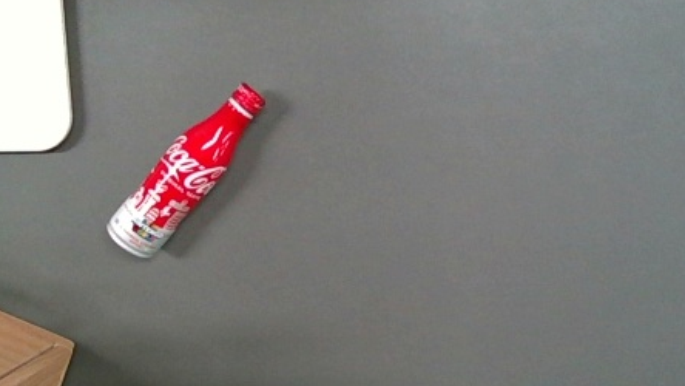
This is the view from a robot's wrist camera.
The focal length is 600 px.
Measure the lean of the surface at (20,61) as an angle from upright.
89°.
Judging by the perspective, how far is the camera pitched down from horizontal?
84°.
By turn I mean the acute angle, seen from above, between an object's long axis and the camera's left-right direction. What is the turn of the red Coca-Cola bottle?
47°.
